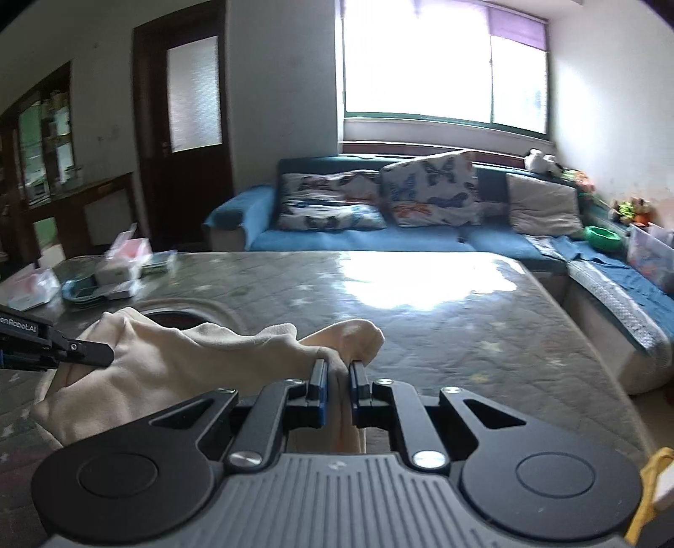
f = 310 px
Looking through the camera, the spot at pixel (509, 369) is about 31.4 centimeters away.
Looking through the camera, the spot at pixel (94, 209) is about 208.8 centimeters away.
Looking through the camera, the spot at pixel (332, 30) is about 158.3 centimeters away.
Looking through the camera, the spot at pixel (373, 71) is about 227.1 centimeters away.
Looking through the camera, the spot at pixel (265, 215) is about 169.1 centimeters away.
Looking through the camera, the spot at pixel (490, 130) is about 231.5 centimeters away.
